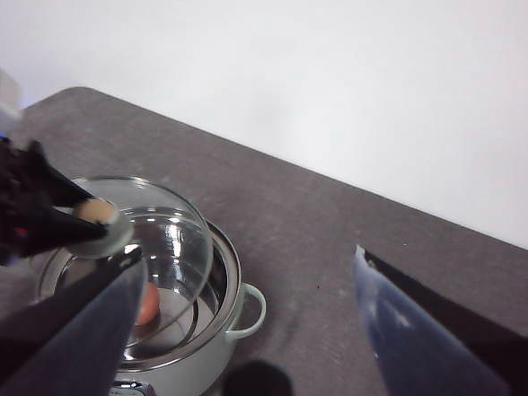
Question: Vertically, in the gripper's view, how far is the pot handle from the jaws' center line?
(A) down by 26.1 centimetres
(B) up by 26.1 centimetres
Answer: A

Question: Forward distance along the gripper's pointing direction, fingertips to the pot handle?
(A) 11.7 centimetres
(B) 25.1 centimetres
(C) 5.4 centimetres
(D) 2.5 centimetres
Answer: B

Question: The pot handle sideways from the fingers: how far?
(A) right by 2.0 centimetres
(B) left by 2.0 centimetres
Answer: B

